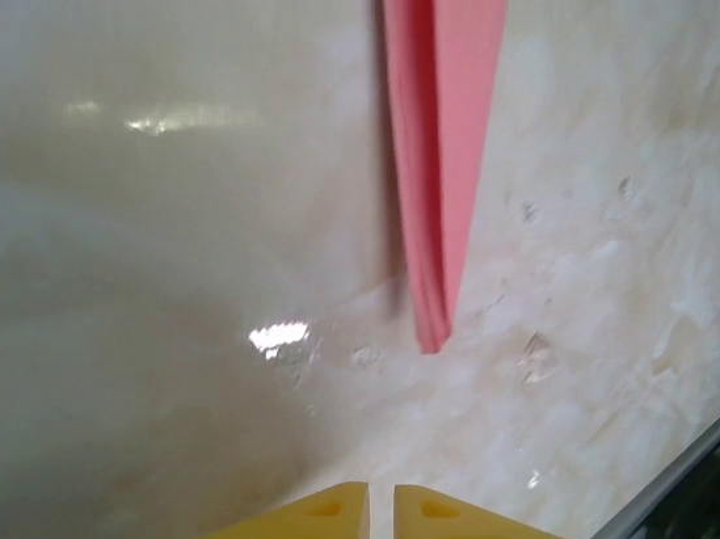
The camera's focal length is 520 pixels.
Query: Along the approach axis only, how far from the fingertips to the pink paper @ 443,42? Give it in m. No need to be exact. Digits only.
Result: 0.03
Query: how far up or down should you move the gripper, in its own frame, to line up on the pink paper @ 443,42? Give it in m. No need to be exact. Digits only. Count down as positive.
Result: -0.08
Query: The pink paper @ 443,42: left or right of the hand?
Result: right
